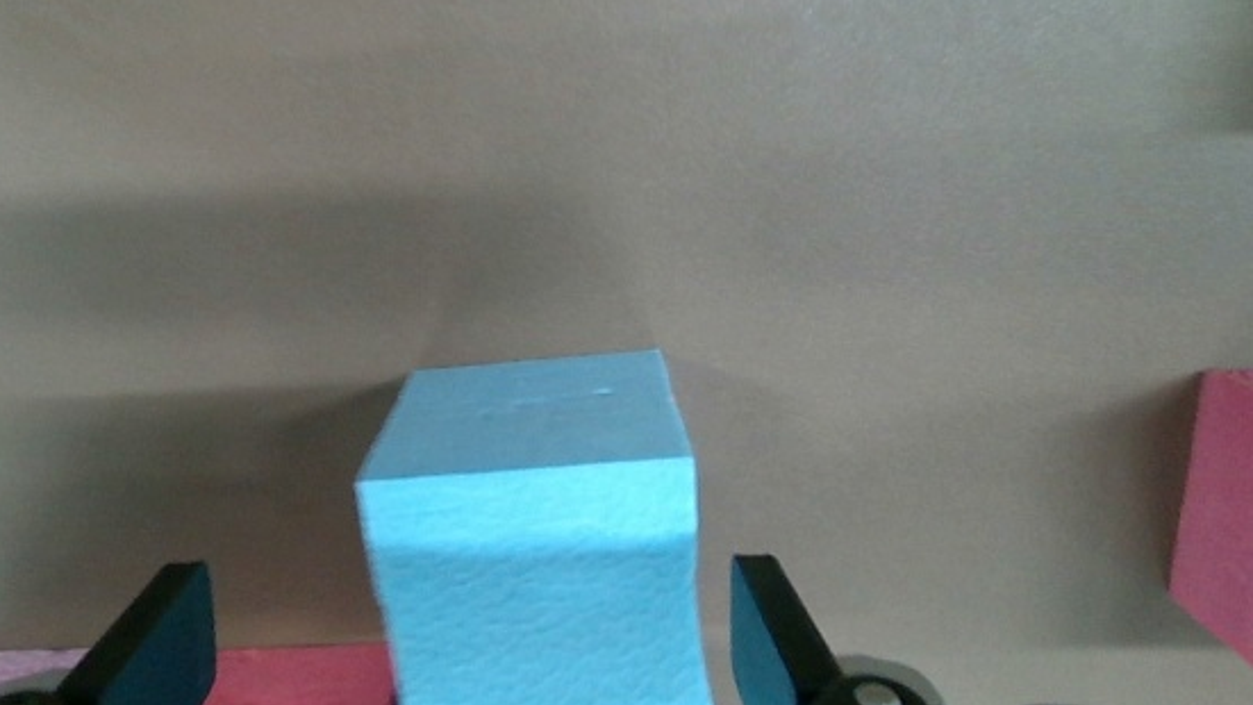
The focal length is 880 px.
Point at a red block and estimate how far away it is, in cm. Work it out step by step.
Pixel: (1215, 533)
Edge pixels: (1212, 371), (1212, 631)
Size in pixels = 631 − 371 = 260 px
True size ≈ 5.9 cm
Distance = focal length × true size / size in pixels = 880 × 5.9 / 260 = 20.0 cm
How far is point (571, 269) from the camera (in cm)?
20.5
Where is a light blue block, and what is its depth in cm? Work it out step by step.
Pixel: (528, 490)
Edge pixels: (373, 575), (695, 549)
Size in pixels = √((695 − 373)² + (575 − 549)²) = 323 px
True size ≈ 5.4 cm
Distance = focal length × true size / size in pixels = 880 × 5.4 / 323 = 14.7 cm
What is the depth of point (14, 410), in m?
0.218
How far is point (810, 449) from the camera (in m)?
0.211
